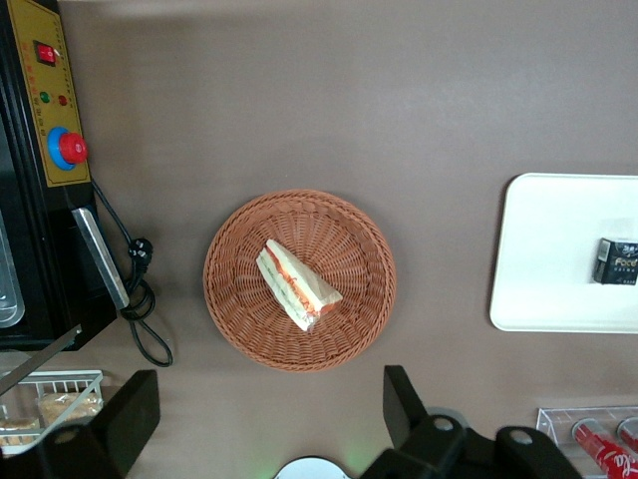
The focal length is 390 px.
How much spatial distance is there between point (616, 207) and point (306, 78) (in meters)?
0.526

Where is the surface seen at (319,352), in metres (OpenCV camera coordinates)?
(-0.004, 0.177, 0.634)

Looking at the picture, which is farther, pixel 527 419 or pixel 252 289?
pixel 527 419

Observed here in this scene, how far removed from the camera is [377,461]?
0.277ft

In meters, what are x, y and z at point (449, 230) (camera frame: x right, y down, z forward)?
(0.205, -0.024, 0.622)

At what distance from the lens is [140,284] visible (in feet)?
2.111

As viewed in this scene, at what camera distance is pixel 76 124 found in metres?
0.558

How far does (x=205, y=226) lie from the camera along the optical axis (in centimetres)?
62.2

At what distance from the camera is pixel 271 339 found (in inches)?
25.24

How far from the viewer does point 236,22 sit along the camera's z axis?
21.71 inches

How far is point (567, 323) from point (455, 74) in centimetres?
45.7

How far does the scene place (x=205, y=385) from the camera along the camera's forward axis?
0.693 meters

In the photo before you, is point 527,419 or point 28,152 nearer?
point 28,152

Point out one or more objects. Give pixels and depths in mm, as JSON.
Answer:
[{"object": "cream tray", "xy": [548, 259], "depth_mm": 632}, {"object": "sandwich", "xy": [297, 284], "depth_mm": 542}, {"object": "round reddish-brown basket", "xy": [239, 299], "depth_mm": 637}]

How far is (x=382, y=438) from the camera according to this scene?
716 millimetres

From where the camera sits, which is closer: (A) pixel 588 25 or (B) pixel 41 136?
(B) pixel 41 136

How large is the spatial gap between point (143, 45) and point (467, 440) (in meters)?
0.643

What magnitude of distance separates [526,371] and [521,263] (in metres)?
0.203
